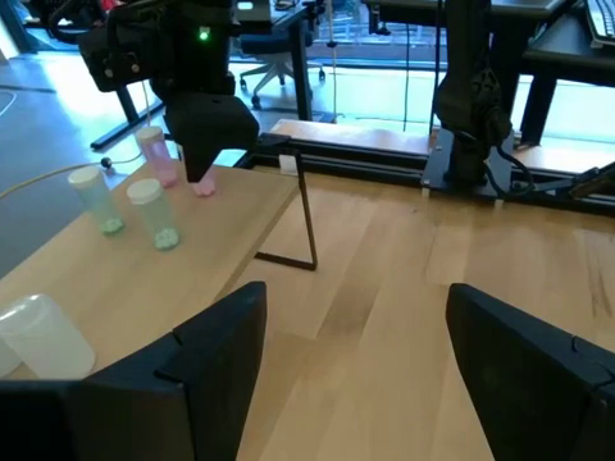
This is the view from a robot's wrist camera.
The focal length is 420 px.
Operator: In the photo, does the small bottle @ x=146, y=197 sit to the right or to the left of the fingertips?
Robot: Left.
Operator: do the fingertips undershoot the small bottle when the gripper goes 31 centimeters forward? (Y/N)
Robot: N.
